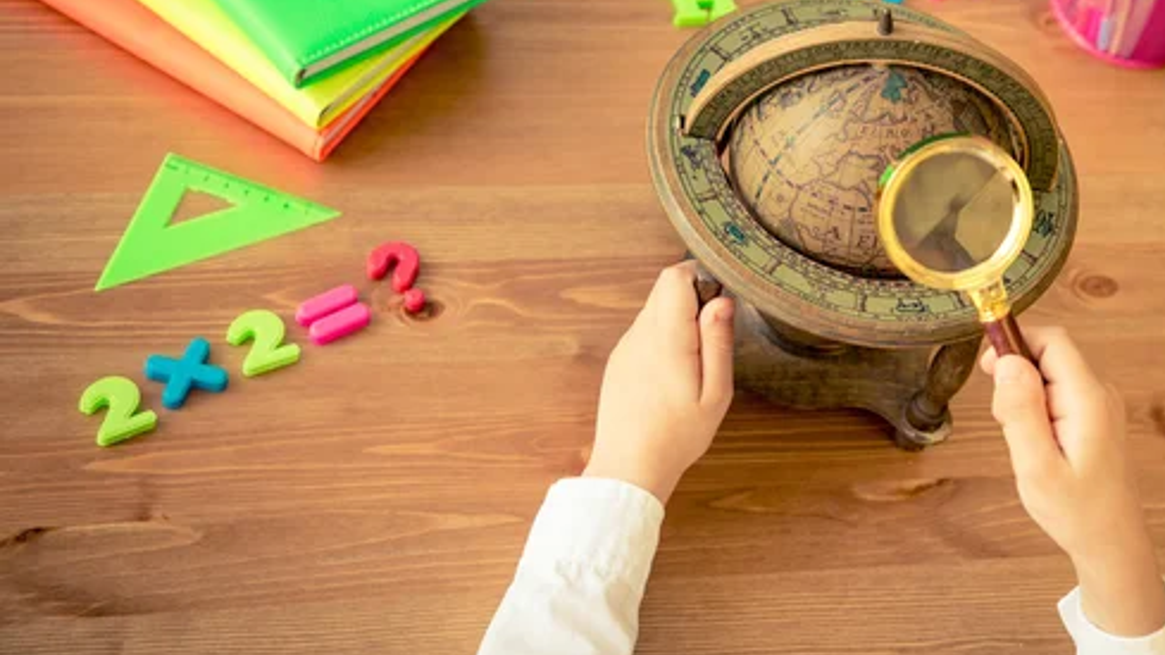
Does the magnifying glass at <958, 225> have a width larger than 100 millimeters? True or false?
false
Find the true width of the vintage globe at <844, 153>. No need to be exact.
115 millimeters
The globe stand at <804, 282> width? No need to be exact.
213 millimeters
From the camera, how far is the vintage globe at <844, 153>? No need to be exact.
844 millimeters
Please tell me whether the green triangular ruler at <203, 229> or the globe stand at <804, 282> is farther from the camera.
the green triangular ruler
